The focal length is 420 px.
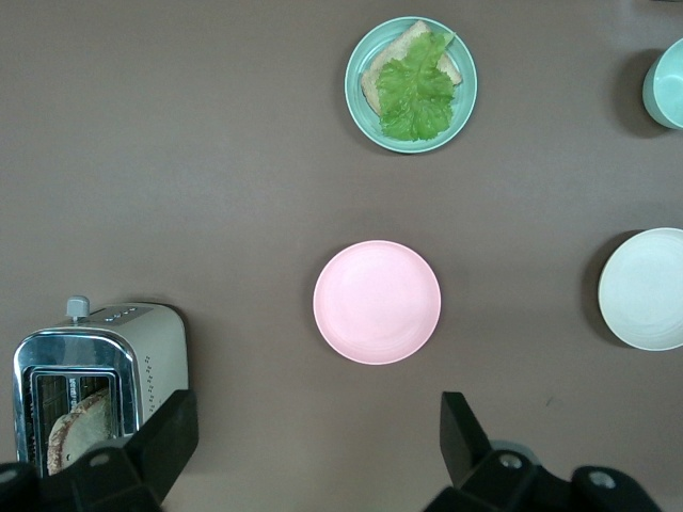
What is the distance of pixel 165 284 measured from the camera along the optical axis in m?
0.666

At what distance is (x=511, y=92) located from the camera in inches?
25.32

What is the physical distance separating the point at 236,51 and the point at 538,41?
18.40 inches

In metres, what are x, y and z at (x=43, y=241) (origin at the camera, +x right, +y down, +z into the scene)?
(-0.483, -0.030, 0.656)

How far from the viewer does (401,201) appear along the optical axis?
2.161ft

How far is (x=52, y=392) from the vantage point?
1.681 feet

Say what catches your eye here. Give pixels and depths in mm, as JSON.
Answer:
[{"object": "pink plate", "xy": [378, 302], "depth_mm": 670}]

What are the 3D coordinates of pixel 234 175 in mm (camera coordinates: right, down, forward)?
(-174, -134, 650)

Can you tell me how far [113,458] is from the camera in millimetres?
106

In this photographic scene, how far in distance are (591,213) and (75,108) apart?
833mm

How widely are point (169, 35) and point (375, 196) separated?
400 mm

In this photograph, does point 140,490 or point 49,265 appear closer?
point 140,490

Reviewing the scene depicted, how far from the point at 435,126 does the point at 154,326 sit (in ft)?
1.654

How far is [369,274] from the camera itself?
665 millimetres

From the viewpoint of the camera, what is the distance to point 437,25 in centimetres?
61.3

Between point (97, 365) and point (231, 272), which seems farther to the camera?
point (231, 272)

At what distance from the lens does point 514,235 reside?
666 millimetres
